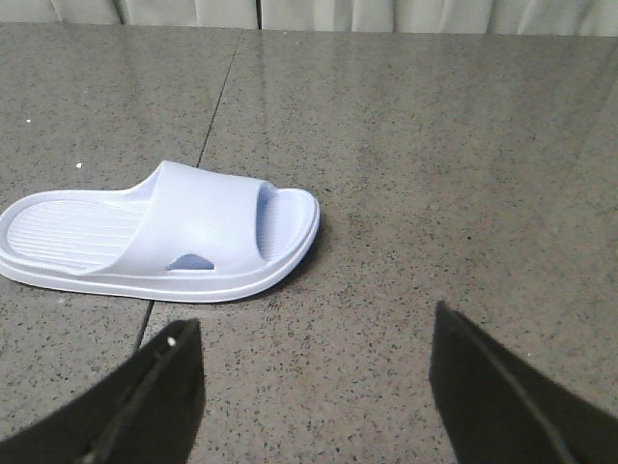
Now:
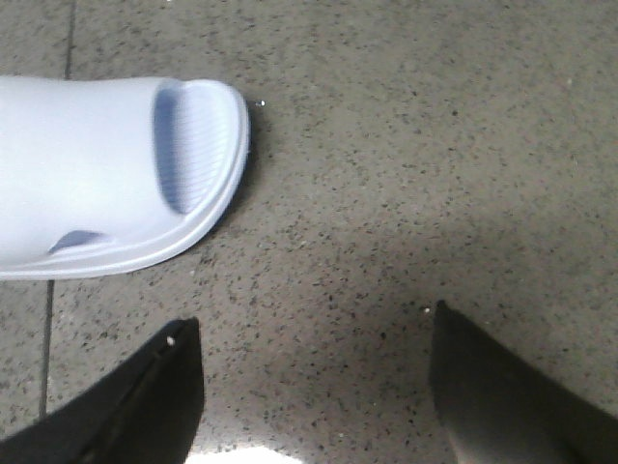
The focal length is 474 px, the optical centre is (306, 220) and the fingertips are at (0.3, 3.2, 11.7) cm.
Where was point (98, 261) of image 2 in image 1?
[198, 285]
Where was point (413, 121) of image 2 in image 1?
[438, 238]
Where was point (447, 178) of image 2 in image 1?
[465, 277]
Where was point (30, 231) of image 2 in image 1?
[161, 247]
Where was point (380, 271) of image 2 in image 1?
[412, 331]
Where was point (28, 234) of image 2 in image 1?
[160, 248]
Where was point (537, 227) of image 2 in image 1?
[538, 318]
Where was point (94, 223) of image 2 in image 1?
[205, 251]
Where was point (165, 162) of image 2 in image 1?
[258, 228]
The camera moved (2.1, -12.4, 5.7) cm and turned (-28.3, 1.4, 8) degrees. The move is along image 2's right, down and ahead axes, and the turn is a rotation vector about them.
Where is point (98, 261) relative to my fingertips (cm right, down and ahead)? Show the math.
Match in image 1: (198, 285)
Lens distortion: small
With the camera's turn undone = (198, 285) rotated by (28.3, -1.4, -8) degrees = (173, 60)
Parallax in y = 60 - 261 = -201 px
Pixels from centre = 60 - 220 = -160 px
Depth = (focal length * move down - pixels from centre * move ahead) / parallax = (474 * (-12.4) - (-160) * 5.7) / (-201) = (-5877.6 - (-912)) / (-201) = -4965.6 / (-201) = 24.7 cm
Right of the camera = (x - centre x) * depth / focal length = (98 - 306) * 24.7 / 474 = -10.8 cm
Down from the camera = (y - centre y) * depth / focal length = (261 - 220) * 24.7 / 474 = 2.1 cm
Offset = (right, down, depth) - fingertips = (-10.8, 2.1, 24.7) - (0.3, 3.2, 11.7) = (-11.1, -1.1, 13.0) cm
Between the fingers? no
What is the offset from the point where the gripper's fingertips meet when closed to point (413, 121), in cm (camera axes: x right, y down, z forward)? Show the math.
Match in image 1: (438, 238)
Lens distortion: small
With the camera's turn undone = (438, 238) rotated by (28.3, -1.4, -8) degrees = (424, -32)
Parallax in y = -32 - 121 = -153 px
Pixels from centre = -32 - 220 = -252 px
Depth = (focal length * move down - pixels from centre * move ahead) / parallax = (474 * (-12.4) - (-252) * 5.7) / (-153) = (-5877.6 - (-1436.4)) / (-153) = -4441.2 / (-153) = 29.0 cm
Right of the camera = (x - centre x) * depth / focal length = (413 - 306) * 29.0 / 474 = 6.5 cm
Down from the camera = (y - centre y) * depth / focal length = (121 - 220) * 29.0 / 474 = -6.1 cm
Offset = (right, down, depth) - fingertips = (6.5, -6.1, 29.0) - (0.3, 3.2, 11.7) = (6.2, -9.3, 17.3) cm
Between the fingers? no
